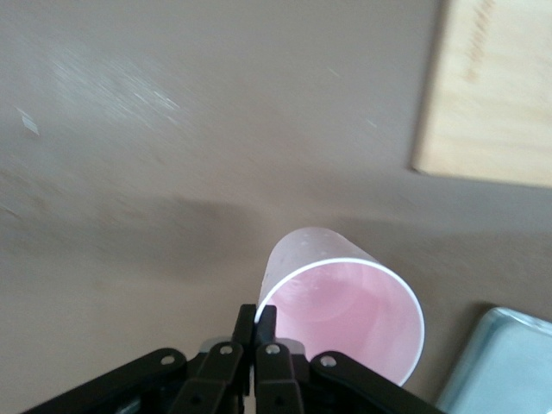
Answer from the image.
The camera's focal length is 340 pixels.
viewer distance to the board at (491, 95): 30 centimeters
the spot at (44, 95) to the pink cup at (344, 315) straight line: 30 centimeters
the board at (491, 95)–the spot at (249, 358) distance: 31 centimeters
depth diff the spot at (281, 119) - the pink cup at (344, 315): 10 centimeters
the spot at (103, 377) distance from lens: 10 centimeters
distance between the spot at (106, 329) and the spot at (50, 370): 7 centimeters
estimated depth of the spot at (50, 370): 33 centimeters
